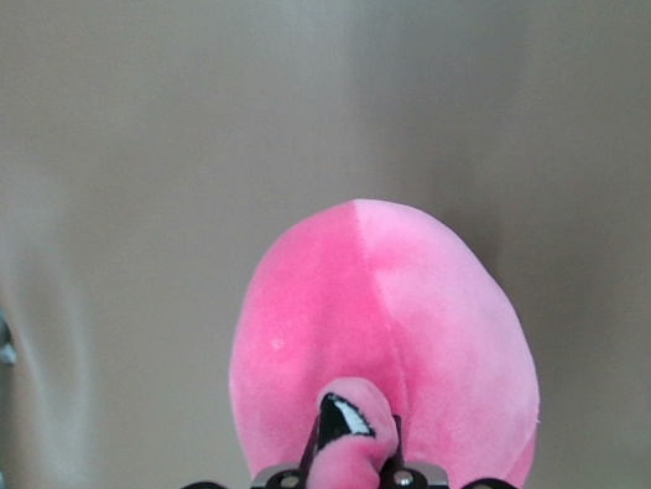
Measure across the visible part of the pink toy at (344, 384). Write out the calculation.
True size ≈ 11.7 cm
Edge pixels: (239, 434), (511, 306)
Size in pixels = √((511 − 239)² + (434 − 306)²) = 301 px
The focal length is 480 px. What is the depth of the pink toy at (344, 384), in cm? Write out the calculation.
Distance from the camera = focal length × true size ÷ size in pixels = 480 × 11.7 ÷ 301 = 18.7 cm
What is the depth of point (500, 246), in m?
0.562
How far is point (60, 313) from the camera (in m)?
0.560
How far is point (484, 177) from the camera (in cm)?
53.4
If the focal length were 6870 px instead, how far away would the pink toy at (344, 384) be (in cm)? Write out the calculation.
Distance from the camera = focal length × true size ÷ size in pixels = 6870 × 11.7 ÷ 301 = 267.0 cm
